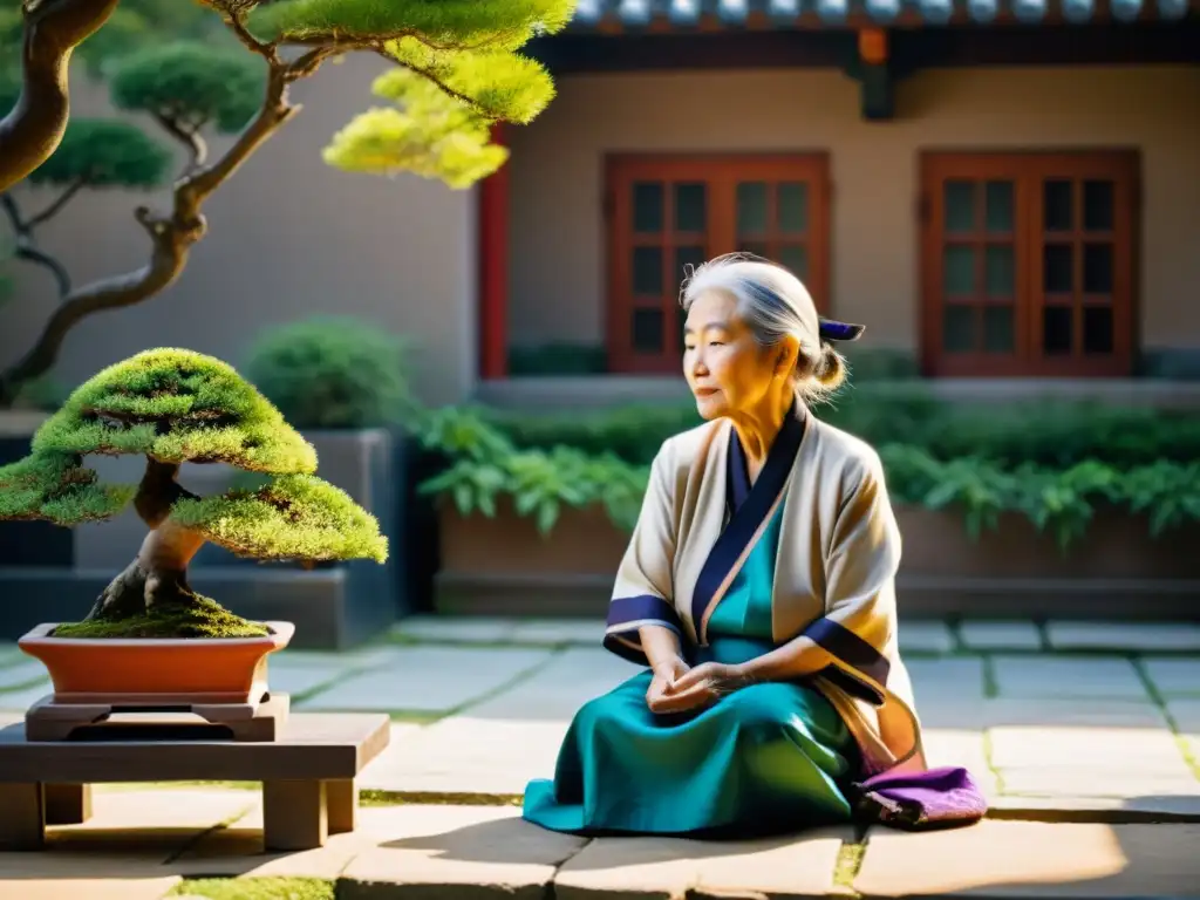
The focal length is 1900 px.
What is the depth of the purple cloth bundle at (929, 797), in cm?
470.7
